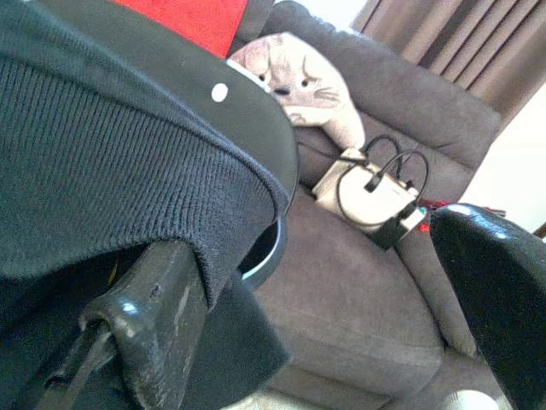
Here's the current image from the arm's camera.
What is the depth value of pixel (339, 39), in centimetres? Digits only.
105.8
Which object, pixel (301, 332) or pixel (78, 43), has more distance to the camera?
pixel (301, 332)
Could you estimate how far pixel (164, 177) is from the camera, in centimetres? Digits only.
8.4
